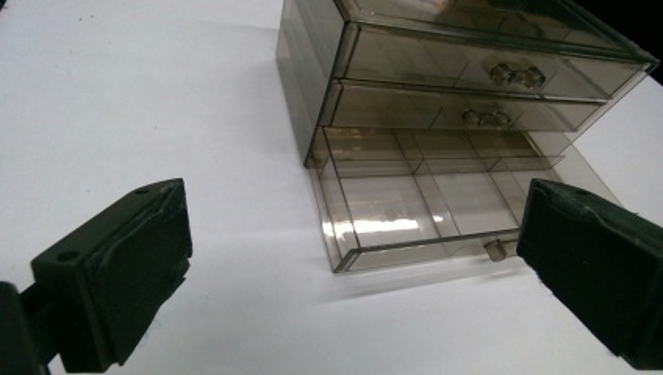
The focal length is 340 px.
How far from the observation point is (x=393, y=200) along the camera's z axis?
235 millimetres

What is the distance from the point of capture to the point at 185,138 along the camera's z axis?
224 mm

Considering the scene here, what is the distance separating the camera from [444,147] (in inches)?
11.09

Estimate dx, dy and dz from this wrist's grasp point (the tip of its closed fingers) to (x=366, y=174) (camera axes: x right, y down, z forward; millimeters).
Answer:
(15, -17, 128)

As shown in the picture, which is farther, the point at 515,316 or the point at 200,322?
the point at 515,316

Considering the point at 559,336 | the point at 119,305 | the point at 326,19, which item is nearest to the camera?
the point at 119,305

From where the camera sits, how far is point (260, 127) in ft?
0.813

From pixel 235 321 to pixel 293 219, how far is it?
0.067 m

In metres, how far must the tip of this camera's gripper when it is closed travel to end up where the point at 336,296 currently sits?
0.087

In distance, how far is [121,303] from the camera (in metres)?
0.063

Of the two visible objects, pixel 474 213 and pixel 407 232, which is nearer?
pixel 407 232

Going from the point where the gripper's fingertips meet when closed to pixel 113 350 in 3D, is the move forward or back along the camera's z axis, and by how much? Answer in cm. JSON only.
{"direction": "back", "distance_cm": 5.2}

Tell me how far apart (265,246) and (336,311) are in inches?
2.10

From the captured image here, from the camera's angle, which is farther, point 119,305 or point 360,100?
point 360,100

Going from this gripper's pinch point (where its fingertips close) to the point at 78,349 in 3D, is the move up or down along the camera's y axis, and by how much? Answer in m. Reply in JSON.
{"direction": "down", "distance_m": 0.021}

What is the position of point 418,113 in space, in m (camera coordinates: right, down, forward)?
(0.055, -0.048, 0.217)

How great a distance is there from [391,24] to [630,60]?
180mm

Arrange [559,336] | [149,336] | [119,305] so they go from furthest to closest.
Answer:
[559,336] → [149,336] → [119,305]

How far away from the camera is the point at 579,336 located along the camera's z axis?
0.207 meters

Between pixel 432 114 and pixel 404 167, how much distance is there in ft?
0.159

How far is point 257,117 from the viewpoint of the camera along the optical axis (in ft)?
0.829

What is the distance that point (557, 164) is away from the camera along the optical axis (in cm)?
29.6

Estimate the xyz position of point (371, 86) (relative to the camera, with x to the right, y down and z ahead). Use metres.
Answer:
(0.022, -0.057, 0.190)

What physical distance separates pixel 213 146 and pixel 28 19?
18.3 cm

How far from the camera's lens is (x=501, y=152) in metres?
0.300

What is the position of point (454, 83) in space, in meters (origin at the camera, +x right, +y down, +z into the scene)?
(0.074, -0.063, 0.204)

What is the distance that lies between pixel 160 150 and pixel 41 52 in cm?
12.4
